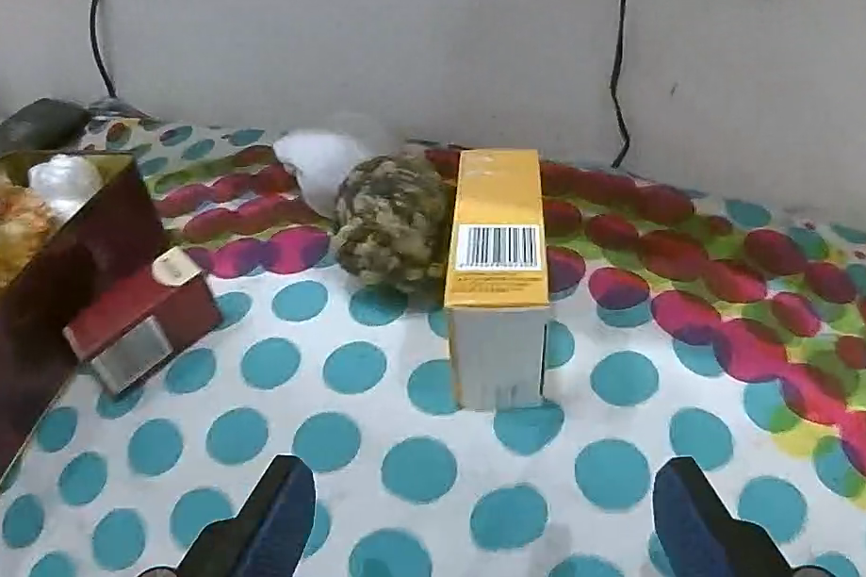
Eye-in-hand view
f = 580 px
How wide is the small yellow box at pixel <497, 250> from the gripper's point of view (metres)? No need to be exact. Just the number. 0.03
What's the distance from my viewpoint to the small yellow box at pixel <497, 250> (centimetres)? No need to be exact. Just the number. 18
